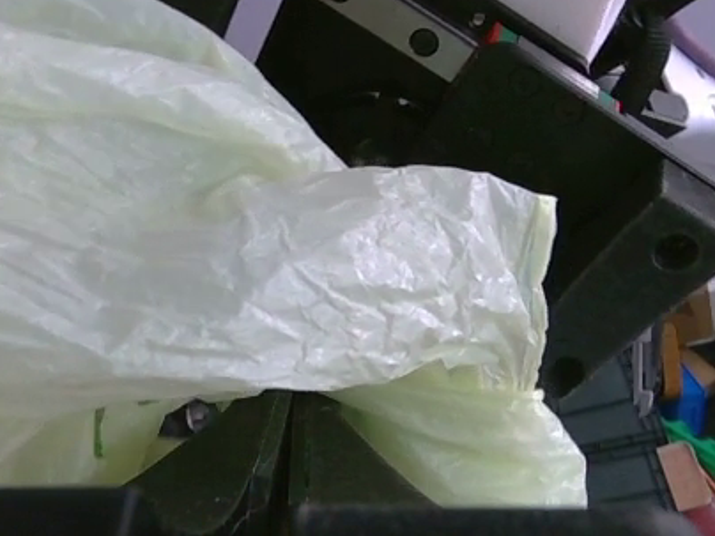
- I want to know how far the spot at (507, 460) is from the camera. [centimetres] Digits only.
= 10
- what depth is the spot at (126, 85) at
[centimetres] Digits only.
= 10
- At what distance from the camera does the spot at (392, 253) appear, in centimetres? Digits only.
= 10
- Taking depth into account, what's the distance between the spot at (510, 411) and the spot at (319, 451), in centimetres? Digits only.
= 3
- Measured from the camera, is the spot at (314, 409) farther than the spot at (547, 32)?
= No
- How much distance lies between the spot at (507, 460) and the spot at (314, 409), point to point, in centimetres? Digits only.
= 3
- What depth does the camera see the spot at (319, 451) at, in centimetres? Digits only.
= 9
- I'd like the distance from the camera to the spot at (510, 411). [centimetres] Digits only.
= 10
